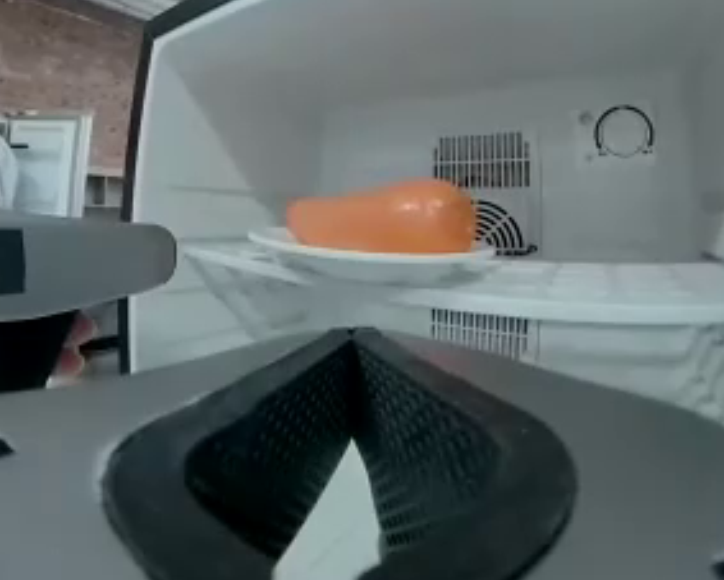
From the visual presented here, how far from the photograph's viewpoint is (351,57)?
0.24 m

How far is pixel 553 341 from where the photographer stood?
1.048ft

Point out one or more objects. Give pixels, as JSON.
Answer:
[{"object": "plate", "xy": [377, 251]}, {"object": "wire shelf", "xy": [605, 297]}]

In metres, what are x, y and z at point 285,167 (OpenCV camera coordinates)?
(-0.076, -0.116, 0.360)

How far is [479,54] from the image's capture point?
0.23 meters

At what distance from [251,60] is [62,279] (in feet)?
0.73

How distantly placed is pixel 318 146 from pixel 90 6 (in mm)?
2994

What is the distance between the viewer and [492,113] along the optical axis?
30.4 cm

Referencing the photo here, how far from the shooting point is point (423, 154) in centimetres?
34.7

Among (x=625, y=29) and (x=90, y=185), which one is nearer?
(x=625, y=29)

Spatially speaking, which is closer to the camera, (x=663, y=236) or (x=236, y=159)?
(x=663, y=236)

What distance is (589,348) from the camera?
0.30 metres

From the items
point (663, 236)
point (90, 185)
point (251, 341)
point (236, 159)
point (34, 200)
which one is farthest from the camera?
point (90, 185)

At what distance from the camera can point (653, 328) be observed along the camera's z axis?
0.895ft

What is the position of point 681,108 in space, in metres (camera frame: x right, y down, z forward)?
(0.248, -0.115, 0.224)

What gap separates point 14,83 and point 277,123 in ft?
8.92

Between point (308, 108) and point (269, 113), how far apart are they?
0.167 ft

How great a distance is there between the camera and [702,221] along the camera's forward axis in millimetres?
227
